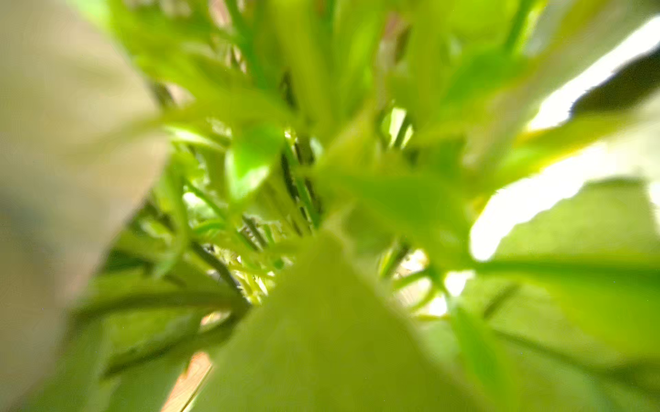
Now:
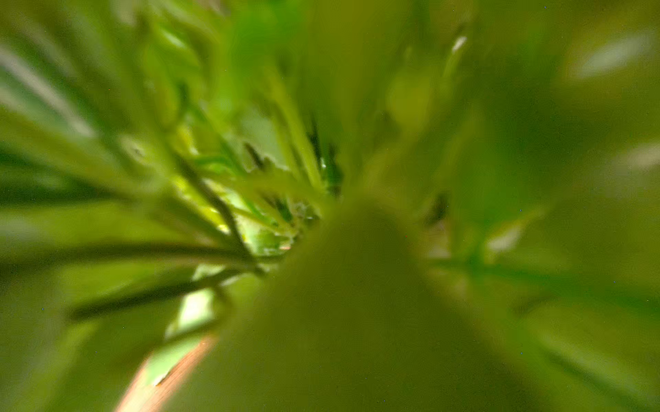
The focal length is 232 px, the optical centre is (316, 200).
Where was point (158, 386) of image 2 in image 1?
out of view
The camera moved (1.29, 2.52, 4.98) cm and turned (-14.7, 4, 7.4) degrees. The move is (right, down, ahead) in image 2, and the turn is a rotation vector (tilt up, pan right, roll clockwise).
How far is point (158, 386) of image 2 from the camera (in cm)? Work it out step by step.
Match in image 1: out of view, so can't triangulate
Estimated depth ≈ 9.7 cm
